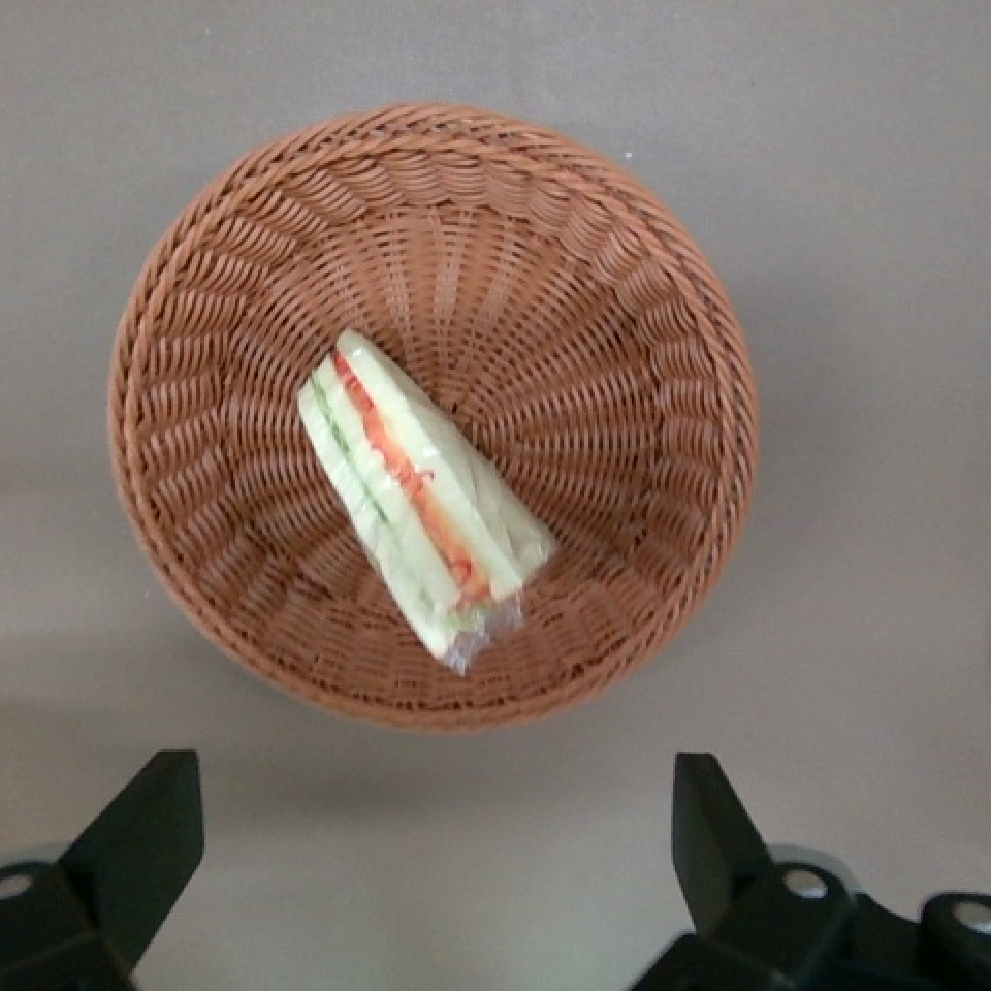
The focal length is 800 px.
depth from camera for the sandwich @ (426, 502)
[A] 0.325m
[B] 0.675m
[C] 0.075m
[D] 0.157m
A
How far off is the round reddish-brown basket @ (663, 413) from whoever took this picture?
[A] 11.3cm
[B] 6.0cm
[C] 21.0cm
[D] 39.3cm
D
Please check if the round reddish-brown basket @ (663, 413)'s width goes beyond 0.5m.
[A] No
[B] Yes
A
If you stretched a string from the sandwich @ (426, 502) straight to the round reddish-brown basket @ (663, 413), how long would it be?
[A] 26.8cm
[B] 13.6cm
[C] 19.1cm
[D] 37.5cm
B
